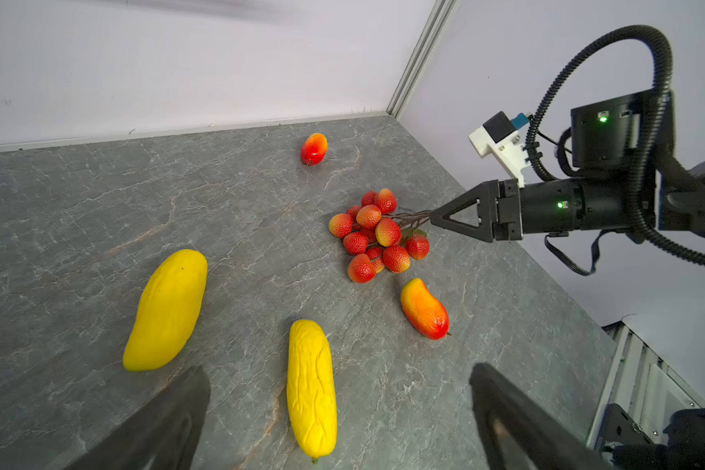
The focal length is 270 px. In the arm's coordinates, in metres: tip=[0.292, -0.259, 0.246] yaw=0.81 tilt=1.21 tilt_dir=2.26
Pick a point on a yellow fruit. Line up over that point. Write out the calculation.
Yellow fruit: pixel (173, 291)
Spot straight below the gripper: (258, 447)
Gap right in the image ≈ -0.111 m
Gap up in the image ≈ 0.112 m
Image right, in the arm's axes = (cos(yaw), sin(yaw)) = (cos(0.81), sin(0.81)) = (0.689, 0.724)
Image up, in the arm's axes = (-sin(yaw), cos(yaw)) = (-0.724, 0.689)
Move = gap right × image right + gap up × image up = -0.111 × (0.689, 0.724) + 0.112 × (-0.724, 0.689) = (-0.158, -0.003) m
Target = tip + move = (0.292, -0.259) + (-0.158, -0.003) = (0.134, -0.262) m
Length of the move = √((-0.158)² + (-0.003)²) = 0.158 m
Lined up before the move (within 0.02 m)? 0.158 ≥ 0.02, so no
